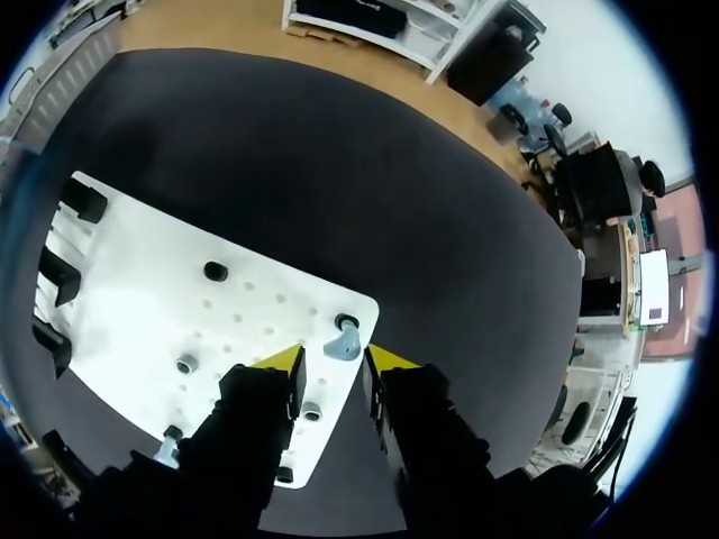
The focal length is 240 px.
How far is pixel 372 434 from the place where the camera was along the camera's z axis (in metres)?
0.139

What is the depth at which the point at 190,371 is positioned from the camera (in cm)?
10.5

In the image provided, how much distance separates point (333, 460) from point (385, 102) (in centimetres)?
30.1

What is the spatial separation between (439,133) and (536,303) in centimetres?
20.8

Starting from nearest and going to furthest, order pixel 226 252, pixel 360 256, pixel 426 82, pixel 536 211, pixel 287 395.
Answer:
1. pixel 287 395
2. pixel 226 252
3. pixel 360 256
4. pixel 536 211
5. pixel 426 82

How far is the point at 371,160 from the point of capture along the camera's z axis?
16.7 cm

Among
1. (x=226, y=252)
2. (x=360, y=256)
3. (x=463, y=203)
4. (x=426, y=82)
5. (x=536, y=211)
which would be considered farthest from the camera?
(x=426, y=82)

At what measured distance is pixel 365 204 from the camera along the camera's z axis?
0.160m

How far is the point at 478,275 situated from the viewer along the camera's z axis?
0.177 metres

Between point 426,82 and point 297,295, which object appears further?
point 426,82

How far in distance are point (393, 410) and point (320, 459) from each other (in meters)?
0.117

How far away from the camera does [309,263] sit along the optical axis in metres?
0.146

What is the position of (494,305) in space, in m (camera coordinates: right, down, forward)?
(0.133, 0.039, 0.178)

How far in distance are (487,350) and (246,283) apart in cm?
19.7

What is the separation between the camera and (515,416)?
17.3 cm

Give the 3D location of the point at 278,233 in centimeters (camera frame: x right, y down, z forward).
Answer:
(-4.1, -1.8, 14.3)

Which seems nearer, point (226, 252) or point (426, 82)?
point (226, 252)

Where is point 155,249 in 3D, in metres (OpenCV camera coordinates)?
(-0.121, -0.008, 0.117)

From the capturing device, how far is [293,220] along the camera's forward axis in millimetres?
147

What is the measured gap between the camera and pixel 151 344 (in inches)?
4.26

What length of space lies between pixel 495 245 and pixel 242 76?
280 mm

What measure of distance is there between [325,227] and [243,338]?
86 millimetres

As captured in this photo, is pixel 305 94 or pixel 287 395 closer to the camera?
pixel 287 395
